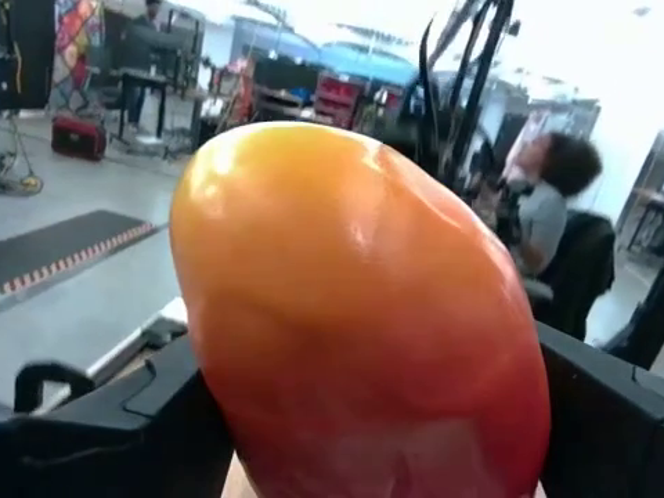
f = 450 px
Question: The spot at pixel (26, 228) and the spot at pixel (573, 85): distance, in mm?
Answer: roughly 5064mm

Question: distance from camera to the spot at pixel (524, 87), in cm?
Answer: roughly 469.2cm

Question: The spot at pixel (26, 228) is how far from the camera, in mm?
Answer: roughly 3071mm

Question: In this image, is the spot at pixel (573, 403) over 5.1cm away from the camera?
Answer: yes

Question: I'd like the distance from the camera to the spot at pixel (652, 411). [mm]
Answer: roughly 59mm

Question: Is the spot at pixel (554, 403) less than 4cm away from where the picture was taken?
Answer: no

